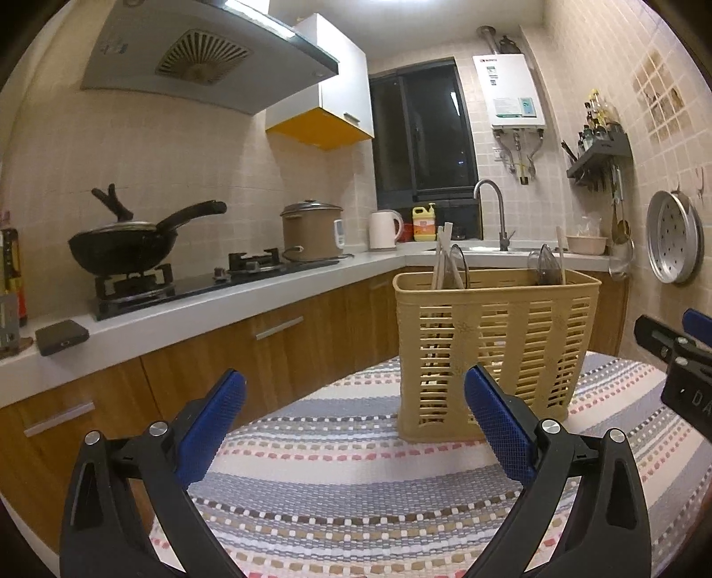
(1) For this photo, is the tan slatted utensil basket at (490, 338) or the L-shaped counter at (249, 307) closer to the camera?
Solution: tan slatted utensil basket
(2) What's the camera depth reading for the black wok at (129, 249), in cm? Number only.
Solution: 42.1
(3) What's the 3D distance the rice cooker at (312, 231) to the tan slatted utensil basket at (490, 338), in cm? Number only.
Solution: 96.7
(4) What depth would a depth sensor at the camera report for the striped tablecloth at (356, 467), in cm? Number only.
Solution: 20.4
(5) So how far away from us is the rice cooker at (312, 231) in this picture, in cm? Number only.
Solution: 107.1
